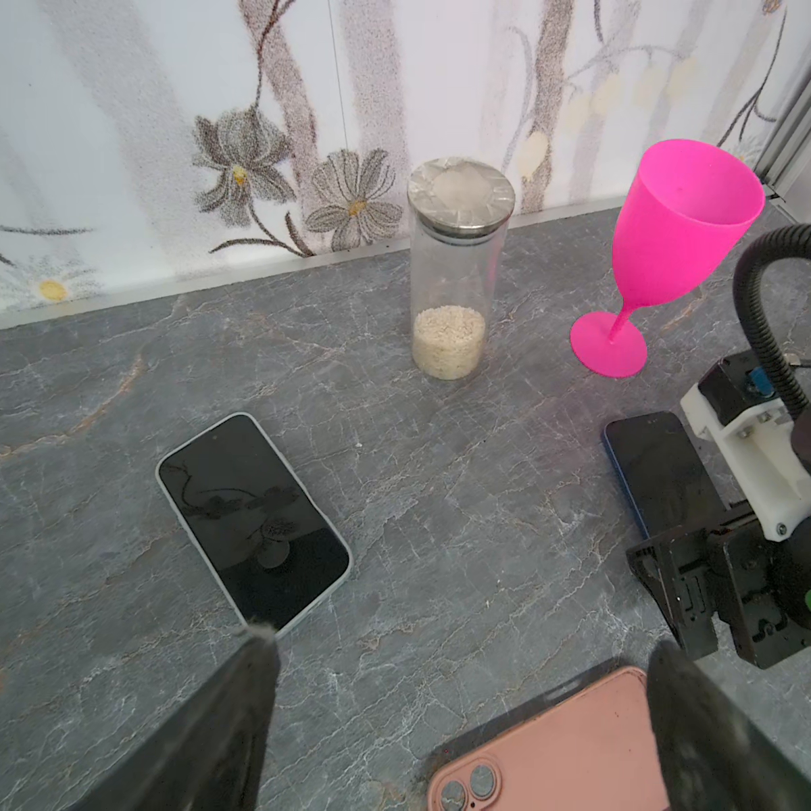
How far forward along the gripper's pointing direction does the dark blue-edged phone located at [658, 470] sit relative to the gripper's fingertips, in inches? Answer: about 9.3 inches
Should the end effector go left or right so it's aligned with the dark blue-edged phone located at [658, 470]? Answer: right
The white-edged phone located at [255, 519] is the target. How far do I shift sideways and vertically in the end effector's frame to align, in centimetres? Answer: 14.0 centimetres left; 12.0 centimetres down
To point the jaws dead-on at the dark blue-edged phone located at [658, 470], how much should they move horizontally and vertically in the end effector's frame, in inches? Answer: 6.3 inches right; 4.8 inches down
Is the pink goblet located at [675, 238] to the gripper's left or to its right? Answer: right
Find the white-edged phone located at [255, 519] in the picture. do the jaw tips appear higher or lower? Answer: lower
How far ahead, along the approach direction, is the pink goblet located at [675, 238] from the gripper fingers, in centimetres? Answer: about 23.9 centimetres
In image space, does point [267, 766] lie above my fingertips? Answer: no
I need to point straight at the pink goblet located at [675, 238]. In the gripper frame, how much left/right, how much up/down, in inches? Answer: 5.5 inches right; 1.7 inches up
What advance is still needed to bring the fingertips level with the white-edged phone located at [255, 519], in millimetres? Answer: about 185 millimetres
